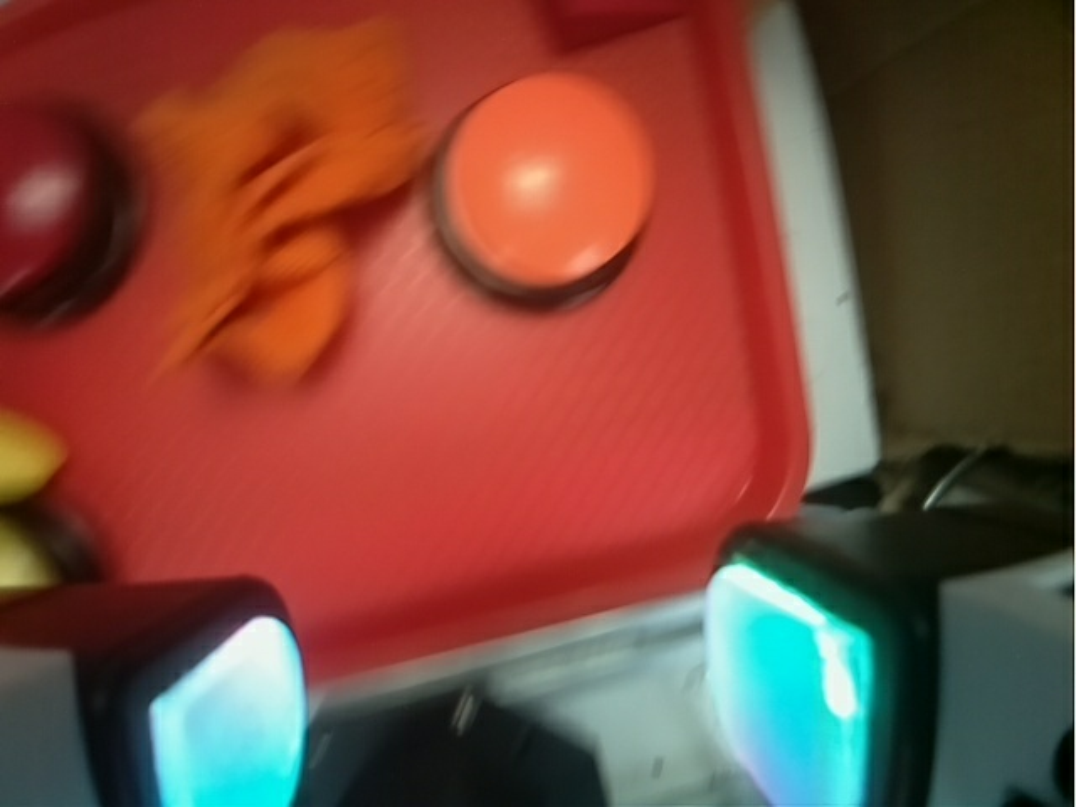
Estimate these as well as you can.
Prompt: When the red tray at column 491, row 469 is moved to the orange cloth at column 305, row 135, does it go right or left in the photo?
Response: left

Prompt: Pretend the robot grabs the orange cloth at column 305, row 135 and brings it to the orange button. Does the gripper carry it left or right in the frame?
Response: right

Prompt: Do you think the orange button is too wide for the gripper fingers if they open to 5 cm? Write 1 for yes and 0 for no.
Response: 1

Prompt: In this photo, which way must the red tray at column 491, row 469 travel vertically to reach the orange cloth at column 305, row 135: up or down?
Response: up

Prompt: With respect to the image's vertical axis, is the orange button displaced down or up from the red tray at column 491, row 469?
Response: up

